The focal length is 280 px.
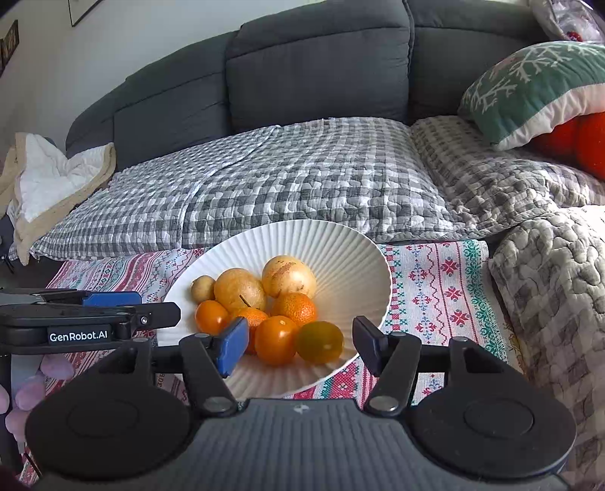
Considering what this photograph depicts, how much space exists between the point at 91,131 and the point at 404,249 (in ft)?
4.757

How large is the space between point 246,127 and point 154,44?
75.7cm

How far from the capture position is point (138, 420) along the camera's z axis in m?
0.042

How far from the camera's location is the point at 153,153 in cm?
88.9

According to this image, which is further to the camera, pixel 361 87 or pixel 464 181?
pixel 361 87

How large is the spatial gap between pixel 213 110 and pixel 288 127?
31.4 cm

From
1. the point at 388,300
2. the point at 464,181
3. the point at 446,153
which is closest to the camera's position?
the point at 388,300

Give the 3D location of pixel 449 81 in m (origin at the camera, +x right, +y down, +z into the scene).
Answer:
(0.384, -0.451, 0.543)

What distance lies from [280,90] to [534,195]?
699 millimetres

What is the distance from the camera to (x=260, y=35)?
67.5cm

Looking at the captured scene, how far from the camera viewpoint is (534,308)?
0.168 m

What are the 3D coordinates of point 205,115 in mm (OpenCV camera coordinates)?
(-313, -470, 813)

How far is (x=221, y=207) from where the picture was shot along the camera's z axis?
37.9cm

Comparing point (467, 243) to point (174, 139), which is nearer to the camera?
point (467, 243)

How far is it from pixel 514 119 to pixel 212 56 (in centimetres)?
93.6

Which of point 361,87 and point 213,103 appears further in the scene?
point 213,103

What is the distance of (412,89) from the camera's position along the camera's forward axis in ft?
2.006

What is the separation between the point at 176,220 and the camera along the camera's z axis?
38.9 centimetres

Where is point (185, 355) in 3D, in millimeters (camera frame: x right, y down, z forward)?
(-33, 29, 73)

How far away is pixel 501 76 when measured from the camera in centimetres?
26.8

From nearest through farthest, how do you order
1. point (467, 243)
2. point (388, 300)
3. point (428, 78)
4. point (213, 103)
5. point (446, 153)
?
point (388, 300), point (467, 243), point (446, 153), point (428, 78), point (213, 103)

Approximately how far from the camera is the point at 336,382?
0.191 metres

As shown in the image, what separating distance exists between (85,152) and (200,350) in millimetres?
1390
